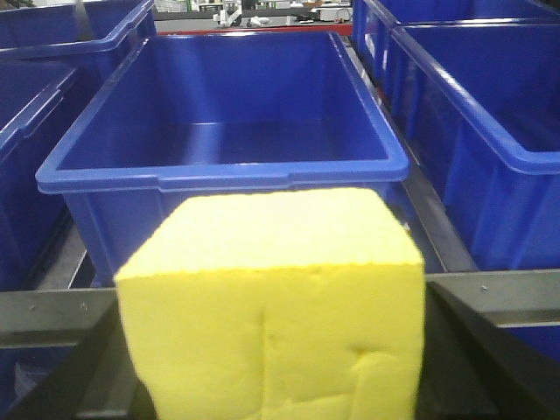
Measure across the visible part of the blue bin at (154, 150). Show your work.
Real size ≈ 41.2 cm
Edges: (39, 186), (364, 85)
Size in pixels = √((364 − 39)² + (186 − 85)²) = 340 px
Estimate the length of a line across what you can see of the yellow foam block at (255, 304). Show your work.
Real size ≈ 5.3 cm
Edges: (120, 304), (423, 304)
Size in pixels = 423 − 120 = 303 px
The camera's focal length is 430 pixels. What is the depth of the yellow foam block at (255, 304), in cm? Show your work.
Distance = focal length × real size / size in pixels = 430 × 5.3 / 303 = 7.5 cm
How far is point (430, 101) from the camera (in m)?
0.63
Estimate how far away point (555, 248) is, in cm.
45.5
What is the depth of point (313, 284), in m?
0.07
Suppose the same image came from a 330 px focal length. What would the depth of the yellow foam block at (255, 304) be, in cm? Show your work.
Distance = focal length × real size / size in pixels = 330 × 5.3 / 303 = 5.8 cm
